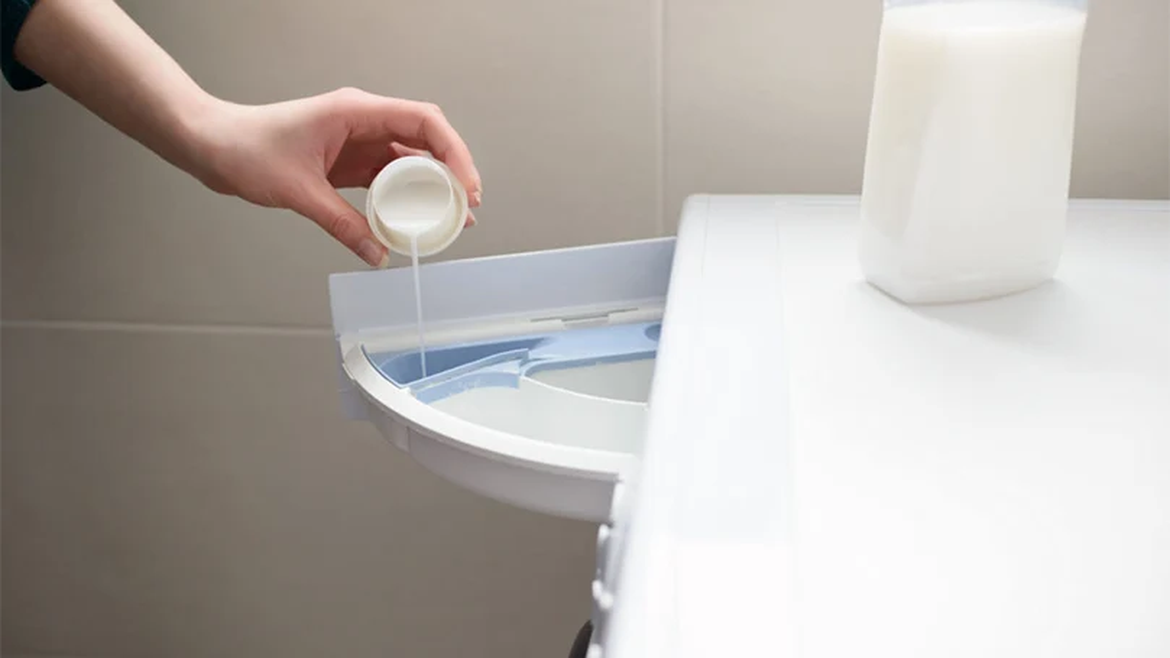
From this vantage point, how far off is the white plastic cap located at [417, 206]? Answer: 0.773 meters
How far do you reckon the open detergent drawer located at [512, 369] is from the white plastic cap located at [417, 206]? Answer: 0.096 meters
I want to know how far point [386, 224] is from the camera. Answer: 0.764 meters
Tell me the distance from the viewpoint to the open detergent drawer located at [512, 369]. Answer: 0.737 meters
